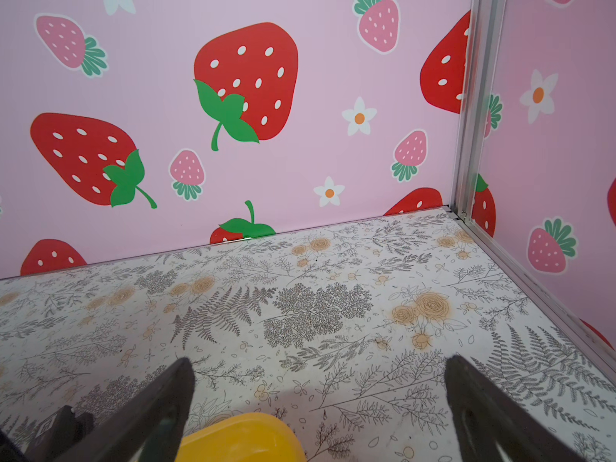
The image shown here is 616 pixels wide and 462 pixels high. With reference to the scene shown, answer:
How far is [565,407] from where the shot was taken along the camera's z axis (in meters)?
0.224

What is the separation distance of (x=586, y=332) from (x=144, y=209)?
2.436 ft

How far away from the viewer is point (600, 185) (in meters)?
0.267

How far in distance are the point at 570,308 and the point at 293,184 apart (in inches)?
18.51

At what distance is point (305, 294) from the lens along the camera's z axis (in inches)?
15.53

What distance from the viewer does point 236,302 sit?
0.407 m

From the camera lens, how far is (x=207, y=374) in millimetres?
321

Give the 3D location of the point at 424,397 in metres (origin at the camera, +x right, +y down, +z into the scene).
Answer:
(0.116, 0.153, 0.252)

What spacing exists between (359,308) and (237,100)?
1.264 ft

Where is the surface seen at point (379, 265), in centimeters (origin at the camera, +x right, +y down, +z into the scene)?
(11.8, 5.2, 41.7)

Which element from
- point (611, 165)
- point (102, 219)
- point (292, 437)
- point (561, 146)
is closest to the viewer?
point (292, 437)

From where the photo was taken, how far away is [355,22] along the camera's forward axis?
40.3cm

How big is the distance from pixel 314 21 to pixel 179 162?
1.106 ft

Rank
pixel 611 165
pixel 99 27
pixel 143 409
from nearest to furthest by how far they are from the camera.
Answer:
pixel 143 409
pixel 611 165
pixel 99 27

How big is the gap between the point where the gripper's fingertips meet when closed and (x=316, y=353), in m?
0.236

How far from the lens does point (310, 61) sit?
429mm

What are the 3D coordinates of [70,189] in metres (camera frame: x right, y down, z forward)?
(-0.472, -0.077, 0.538)

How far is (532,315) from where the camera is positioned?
297mm

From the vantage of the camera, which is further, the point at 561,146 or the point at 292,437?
the point at 561,146

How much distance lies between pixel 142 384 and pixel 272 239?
0.291 metres

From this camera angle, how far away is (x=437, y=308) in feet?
1.085

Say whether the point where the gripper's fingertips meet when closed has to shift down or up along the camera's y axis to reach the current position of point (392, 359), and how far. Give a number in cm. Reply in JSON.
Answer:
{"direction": "down", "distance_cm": 8.7}

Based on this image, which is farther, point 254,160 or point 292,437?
point 254,160

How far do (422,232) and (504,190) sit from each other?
14.8cm

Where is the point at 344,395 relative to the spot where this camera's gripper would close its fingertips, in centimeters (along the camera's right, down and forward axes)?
(3.5, 11.1, 17.4)

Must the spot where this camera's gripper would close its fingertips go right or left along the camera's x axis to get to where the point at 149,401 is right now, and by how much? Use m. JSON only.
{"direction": "left", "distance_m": 0.048}

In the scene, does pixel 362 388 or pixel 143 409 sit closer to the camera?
pixel 143 409
